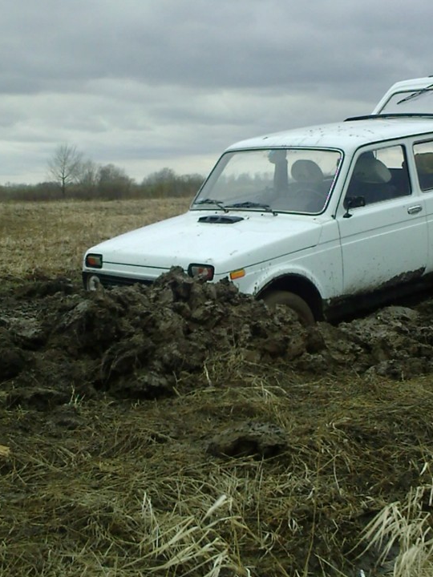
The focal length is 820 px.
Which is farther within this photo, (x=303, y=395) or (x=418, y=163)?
(x=418, y=163)

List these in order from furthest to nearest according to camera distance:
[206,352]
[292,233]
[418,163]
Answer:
[418,163]
[292,233]
[206,352]

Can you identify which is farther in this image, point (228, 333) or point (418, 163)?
point (418, 163)

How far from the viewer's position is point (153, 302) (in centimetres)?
597

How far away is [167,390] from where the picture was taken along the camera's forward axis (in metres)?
5.11

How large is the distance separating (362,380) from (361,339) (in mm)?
711

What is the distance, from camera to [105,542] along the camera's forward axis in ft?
11.2

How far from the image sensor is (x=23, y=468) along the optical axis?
4088 millimetres

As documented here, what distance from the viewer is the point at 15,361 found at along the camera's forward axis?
5.22 meters

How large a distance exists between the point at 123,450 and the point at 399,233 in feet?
14.1

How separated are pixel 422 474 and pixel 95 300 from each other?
251 cm

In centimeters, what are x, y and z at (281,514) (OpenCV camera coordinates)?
(29, 101, 367)

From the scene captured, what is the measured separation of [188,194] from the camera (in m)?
46.2

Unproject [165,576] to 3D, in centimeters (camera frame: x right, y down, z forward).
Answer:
(-20, 113, 322)

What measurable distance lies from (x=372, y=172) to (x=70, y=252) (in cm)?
733

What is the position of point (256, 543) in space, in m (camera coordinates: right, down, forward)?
(0.17, 1.09, 3.48)

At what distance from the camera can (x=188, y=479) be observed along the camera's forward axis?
3.91 m

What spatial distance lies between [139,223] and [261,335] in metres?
16.6

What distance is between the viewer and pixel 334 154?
7.55m

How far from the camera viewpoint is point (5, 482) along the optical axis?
395cm

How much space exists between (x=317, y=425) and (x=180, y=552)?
1491 millimetres

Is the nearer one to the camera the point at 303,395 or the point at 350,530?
the point at 350,530

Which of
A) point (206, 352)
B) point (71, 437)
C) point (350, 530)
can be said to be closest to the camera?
point (350, 530)
